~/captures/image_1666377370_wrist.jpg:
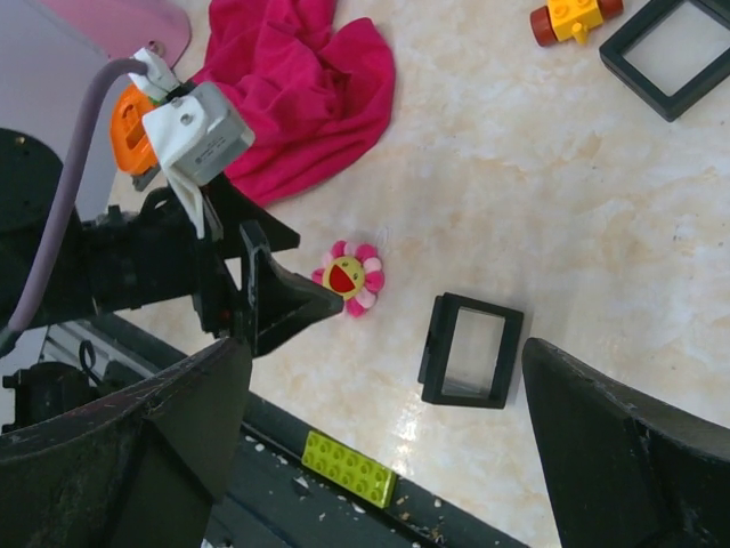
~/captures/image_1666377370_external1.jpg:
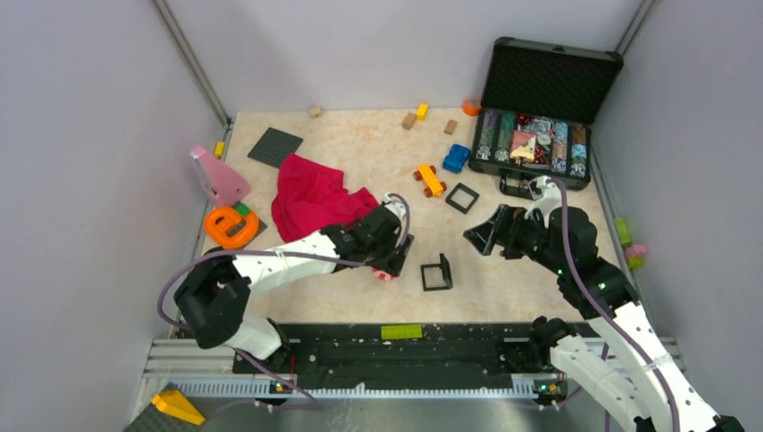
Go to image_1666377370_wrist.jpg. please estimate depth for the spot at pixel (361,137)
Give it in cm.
45.4 cm
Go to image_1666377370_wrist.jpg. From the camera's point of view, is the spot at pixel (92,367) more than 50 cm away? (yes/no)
yes
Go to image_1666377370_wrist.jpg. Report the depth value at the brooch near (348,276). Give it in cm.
42.8 cm
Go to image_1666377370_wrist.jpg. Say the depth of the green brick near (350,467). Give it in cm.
42.1 cm
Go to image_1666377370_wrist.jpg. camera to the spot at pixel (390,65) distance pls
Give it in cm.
45.8 cm
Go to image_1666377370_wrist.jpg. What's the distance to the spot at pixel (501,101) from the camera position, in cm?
39.1 cm
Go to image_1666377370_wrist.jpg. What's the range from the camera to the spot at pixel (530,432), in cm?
33.3 cm
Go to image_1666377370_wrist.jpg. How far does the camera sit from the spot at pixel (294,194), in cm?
51.6 cm
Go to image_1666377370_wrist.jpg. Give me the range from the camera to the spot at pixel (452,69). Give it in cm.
42.5 cm
